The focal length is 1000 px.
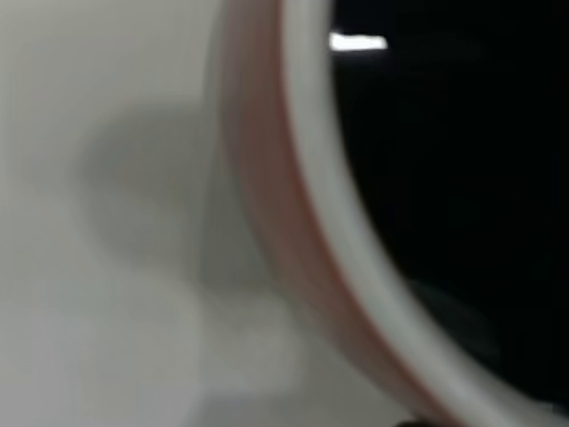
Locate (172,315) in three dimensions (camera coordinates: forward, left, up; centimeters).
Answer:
(18.4, 2.1, -1.9)

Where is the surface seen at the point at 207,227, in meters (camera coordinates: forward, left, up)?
(0.183, 0.014, -0.003)

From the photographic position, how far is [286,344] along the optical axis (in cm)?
18.5

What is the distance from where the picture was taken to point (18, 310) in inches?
7.23

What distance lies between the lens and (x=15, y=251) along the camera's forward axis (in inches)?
7.20

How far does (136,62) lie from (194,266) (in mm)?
38

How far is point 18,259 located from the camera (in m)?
0.183

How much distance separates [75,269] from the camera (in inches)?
7.22

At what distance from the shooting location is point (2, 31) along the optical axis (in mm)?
180

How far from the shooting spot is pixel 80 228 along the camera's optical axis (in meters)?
0.183

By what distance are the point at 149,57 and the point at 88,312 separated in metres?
0.048

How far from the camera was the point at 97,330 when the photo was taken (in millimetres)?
184

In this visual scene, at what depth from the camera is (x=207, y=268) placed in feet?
0.603

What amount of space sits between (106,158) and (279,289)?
0.131ft

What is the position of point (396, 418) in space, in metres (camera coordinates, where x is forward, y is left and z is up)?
(0.186, -0.021, -0.038)

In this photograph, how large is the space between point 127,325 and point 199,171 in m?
0.032

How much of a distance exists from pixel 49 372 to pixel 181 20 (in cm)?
6.9
